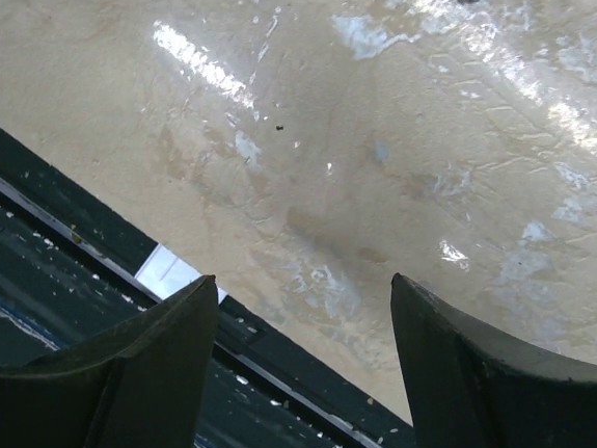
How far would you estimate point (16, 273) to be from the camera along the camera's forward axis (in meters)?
0.241

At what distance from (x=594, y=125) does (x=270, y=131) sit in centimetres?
13.2

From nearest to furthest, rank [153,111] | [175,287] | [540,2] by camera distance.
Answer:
[540,2], [153,111], [175,287]

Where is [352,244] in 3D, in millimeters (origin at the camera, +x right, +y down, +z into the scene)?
(26, 10, 196)

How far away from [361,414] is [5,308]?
0.224m

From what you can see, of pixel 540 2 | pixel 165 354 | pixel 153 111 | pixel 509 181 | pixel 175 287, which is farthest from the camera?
pixel 175 287

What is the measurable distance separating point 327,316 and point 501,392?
0.152 m

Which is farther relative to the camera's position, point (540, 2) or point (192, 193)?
point (192, 193)

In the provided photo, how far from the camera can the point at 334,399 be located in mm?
235

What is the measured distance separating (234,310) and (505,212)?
0.507 ft

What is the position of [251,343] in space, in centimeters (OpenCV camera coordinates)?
(-2.8, 7.2, 24.4)

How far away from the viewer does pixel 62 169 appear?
21.5cm

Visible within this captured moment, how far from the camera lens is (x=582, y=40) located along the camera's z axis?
14.9cm

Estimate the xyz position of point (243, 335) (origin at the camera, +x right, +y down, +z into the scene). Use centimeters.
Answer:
(-3.3, 6.7, 24.5)

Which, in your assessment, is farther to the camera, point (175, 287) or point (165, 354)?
point (175, 287)

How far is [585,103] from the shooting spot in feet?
0.510

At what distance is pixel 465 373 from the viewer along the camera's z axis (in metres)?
0.078

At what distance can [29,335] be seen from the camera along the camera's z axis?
0.254 m

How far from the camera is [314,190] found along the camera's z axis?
0.191m

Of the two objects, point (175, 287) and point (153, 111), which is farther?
point (175, 287)

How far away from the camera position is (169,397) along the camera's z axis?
0.097m

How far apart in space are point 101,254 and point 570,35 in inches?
9.74

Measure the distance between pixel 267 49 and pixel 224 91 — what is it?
2.7 centimetres
